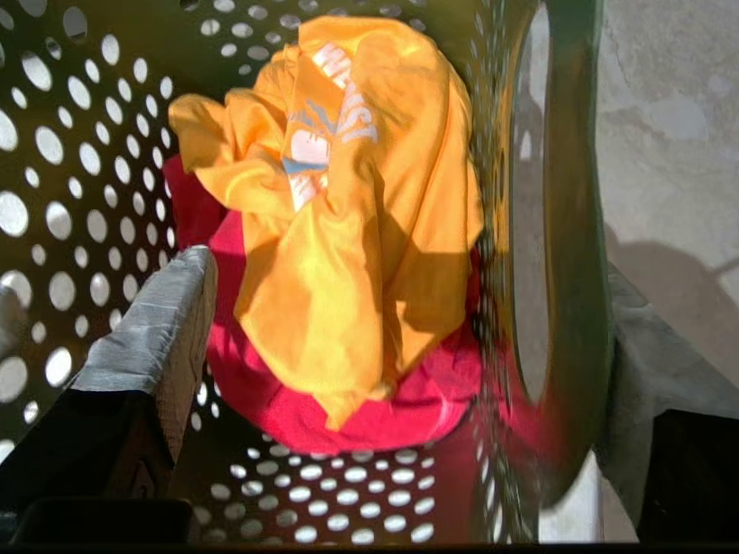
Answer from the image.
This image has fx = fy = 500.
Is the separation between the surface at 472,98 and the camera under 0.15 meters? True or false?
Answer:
false
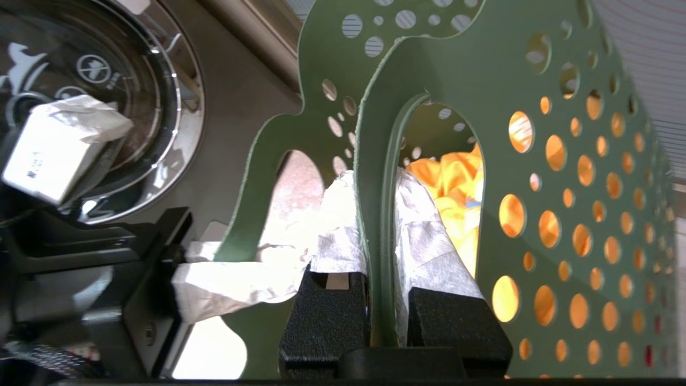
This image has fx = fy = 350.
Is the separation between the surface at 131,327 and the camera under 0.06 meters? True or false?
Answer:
false
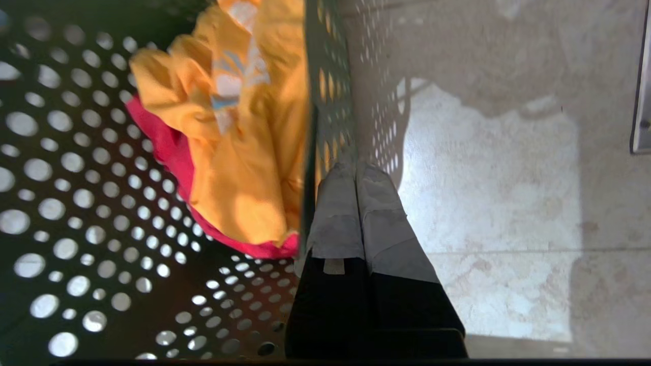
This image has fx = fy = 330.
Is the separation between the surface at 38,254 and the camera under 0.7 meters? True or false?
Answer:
true
